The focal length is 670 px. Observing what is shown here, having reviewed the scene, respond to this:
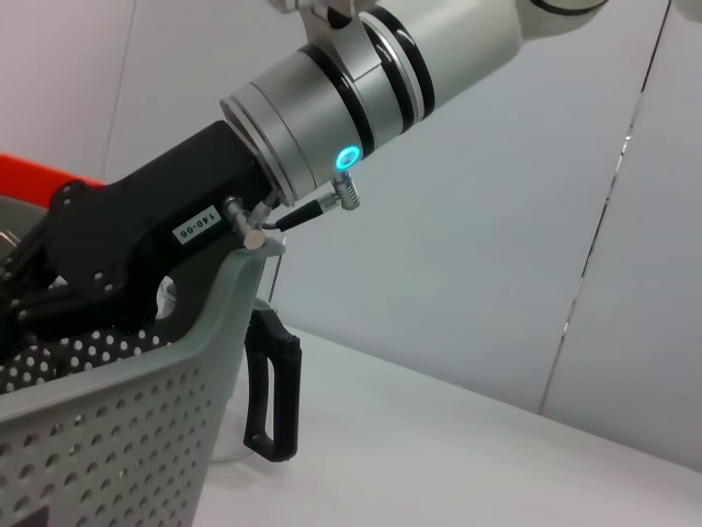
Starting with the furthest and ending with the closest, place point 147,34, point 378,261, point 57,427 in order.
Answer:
point 378,261
point 147,34
point 57,427

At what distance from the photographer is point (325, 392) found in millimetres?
714

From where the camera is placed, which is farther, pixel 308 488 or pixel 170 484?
pixel 308 488

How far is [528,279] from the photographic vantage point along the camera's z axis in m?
0.86

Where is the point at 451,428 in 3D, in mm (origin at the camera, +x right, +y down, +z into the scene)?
(112, 168, 700)

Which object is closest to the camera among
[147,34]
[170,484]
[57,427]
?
[57,427]

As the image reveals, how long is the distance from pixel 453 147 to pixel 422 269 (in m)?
0.17

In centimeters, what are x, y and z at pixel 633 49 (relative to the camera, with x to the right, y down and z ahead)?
(34.7, -26.1, 80.9)

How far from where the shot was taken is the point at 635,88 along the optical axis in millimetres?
812

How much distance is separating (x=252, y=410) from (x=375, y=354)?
436 mm

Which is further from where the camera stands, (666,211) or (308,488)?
(666,211)

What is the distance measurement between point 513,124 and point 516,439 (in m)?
0.39

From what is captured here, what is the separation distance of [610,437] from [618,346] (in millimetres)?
115

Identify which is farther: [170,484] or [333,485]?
[333,485]

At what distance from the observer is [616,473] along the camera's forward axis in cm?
70.3

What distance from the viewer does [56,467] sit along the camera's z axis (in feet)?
0.69

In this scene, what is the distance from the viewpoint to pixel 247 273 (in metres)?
0.29

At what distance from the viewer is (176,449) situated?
286 mm

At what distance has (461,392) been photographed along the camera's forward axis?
84.0 cm

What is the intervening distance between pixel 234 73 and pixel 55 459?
0.60 meters

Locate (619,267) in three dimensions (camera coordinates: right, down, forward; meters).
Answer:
(0.339, 0.000, 0.830)

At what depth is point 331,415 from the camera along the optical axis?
652mm

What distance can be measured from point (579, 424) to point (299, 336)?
0.38 meters
